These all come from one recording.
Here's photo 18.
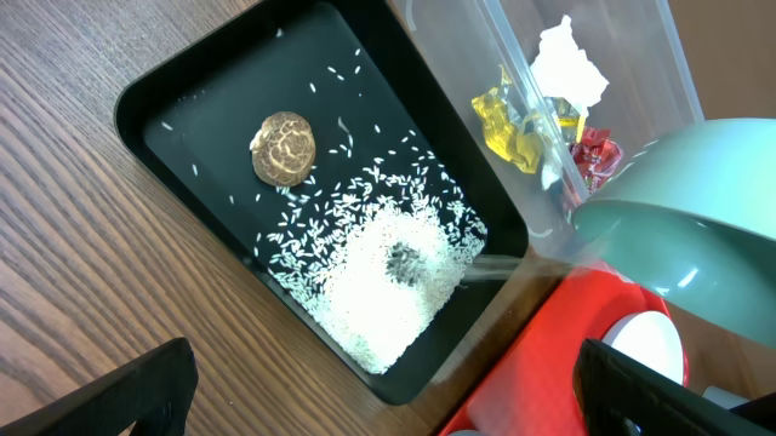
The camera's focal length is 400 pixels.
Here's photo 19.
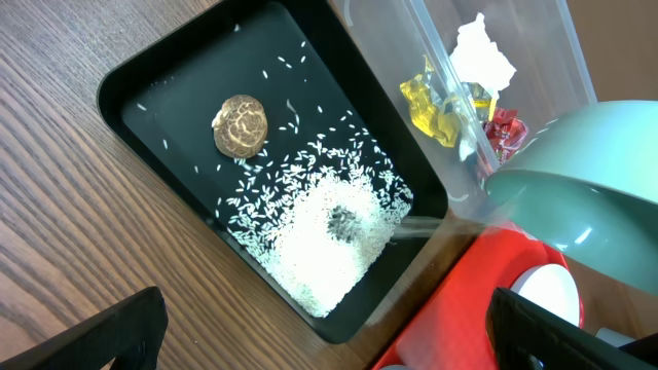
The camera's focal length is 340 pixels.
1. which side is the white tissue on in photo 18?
Right.
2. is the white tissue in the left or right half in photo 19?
Right.
